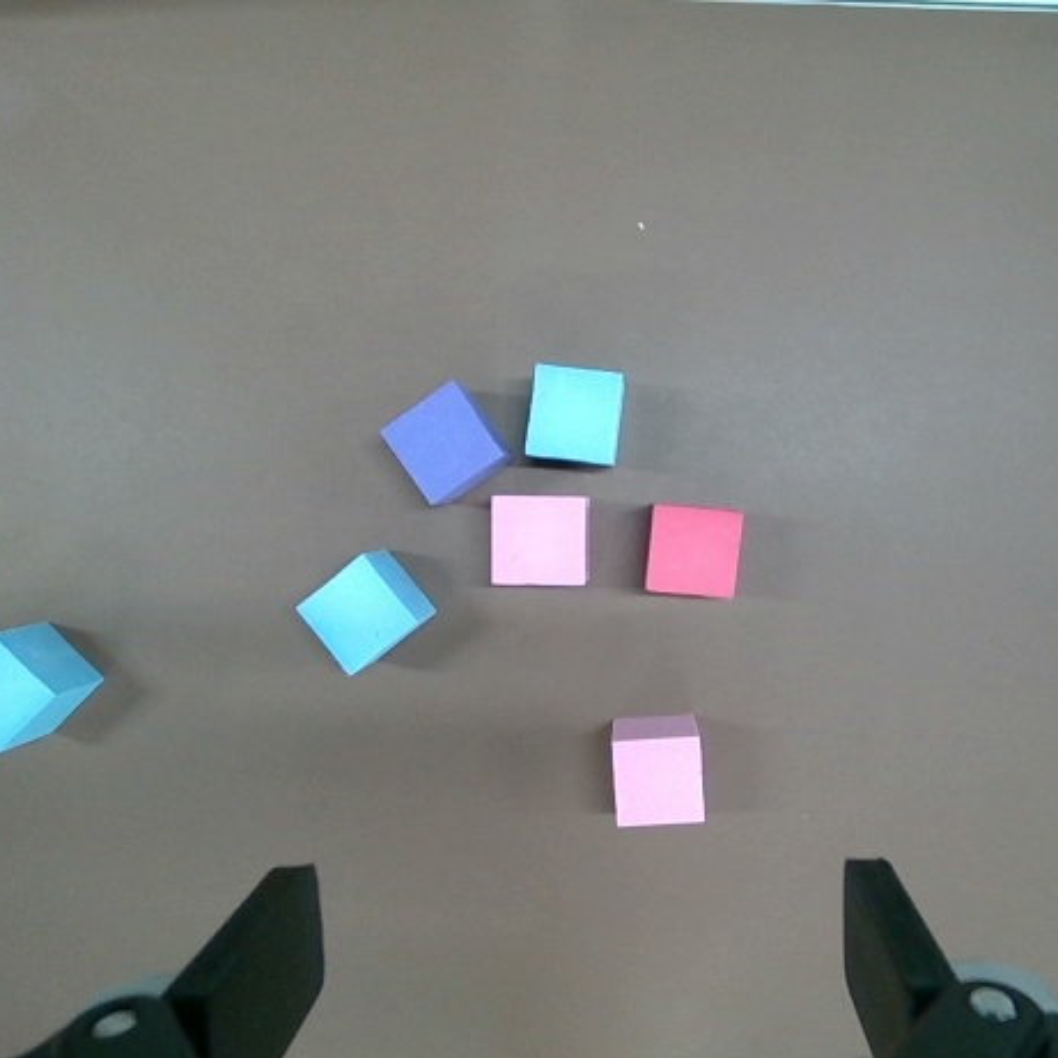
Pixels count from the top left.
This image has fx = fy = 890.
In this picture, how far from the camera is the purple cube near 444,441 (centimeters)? 59.1 cm
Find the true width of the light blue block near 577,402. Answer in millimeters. 61 mm
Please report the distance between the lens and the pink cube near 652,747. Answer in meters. 0.604 m
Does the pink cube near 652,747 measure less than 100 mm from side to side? yep
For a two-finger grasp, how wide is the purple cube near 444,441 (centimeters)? 6.5 cm
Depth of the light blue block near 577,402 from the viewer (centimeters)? 59.2 cm
